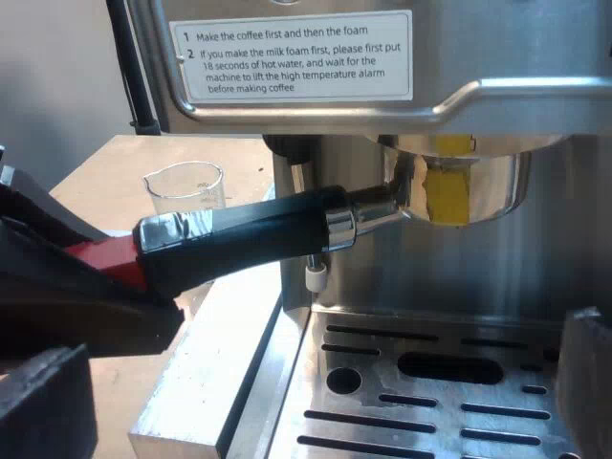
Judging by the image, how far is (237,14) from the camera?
0.547 feet

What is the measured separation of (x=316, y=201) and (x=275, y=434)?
0.132 meters

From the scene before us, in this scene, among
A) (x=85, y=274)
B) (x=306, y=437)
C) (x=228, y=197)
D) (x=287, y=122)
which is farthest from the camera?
(x=228, y=197)

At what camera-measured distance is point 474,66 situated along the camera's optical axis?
0.532 ft

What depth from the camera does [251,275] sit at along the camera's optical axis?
41.5cm

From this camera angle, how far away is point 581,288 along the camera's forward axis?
0.325 m

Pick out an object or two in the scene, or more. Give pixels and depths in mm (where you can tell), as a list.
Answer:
- measuring glass (187, 186)
- metal holder (458, 186): 219 mm
- drip tray (430, 402): 304 mm

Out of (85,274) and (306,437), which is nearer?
(85,274)

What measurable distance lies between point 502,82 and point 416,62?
0.024m

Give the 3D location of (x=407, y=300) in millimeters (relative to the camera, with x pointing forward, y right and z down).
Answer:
(354, 56, 36)

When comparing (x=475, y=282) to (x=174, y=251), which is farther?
(x=475, y=282)

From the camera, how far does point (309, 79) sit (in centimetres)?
17.3

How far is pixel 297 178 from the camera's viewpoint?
0.312 m

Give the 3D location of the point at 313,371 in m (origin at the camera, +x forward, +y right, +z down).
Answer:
(0.327, -0.001, 0.073)

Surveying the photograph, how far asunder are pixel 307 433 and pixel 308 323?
8.1cm

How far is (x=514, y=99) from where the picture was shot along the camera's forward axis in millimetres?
165

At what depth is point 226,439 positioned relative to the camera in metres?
0.308
